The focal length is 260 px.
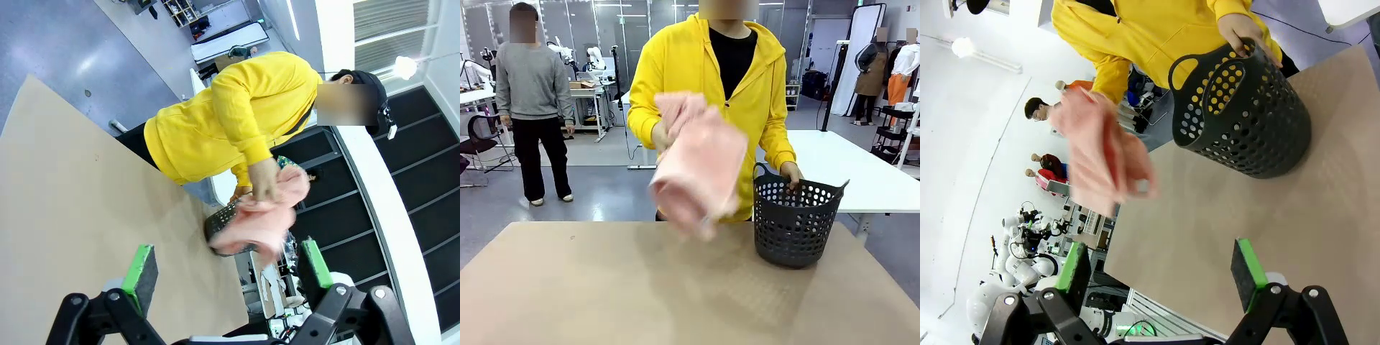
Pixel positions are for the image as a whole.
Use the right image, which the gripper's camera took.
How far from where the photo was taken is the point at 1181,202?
2.635 ft

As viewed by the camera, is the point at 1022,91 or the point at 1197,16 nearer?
the point at 1197,16

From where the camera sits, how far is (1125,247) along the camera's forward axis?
1.074m

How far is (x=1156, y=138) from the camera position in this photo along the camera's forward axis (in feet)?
12.054

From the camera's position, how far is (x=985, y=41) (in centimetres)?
331.1

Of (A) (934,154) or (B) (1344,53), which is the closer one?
(B) (1344,53)

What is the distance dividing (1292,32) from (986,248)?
4812mm

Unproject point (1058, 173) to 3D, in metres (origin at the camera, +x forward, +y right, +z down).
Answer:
(3.798, -1.408, -0.068)

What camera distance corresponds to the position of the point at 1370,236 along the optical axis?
0.918 ft

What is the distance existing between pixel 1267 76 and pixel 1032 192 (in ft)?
13.637

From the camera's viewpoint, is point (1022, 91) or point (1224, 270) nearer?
point (1224, 270)

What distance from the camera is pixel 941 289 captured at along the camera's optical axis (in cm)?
295.2

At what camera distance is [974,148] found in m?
3.524

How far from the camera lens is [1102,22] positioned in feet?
2.089

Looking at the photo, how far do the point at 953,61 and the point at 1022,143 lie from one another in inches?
84.59

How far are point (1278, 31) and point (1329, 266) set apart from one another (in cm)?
239.8

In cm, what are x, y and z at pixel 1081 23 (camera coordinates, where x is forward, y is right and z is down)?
(65.0, -20.3, -45.2)

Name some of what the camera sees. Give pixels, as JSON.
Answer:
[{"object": "towel", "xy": [1100, 158]}]
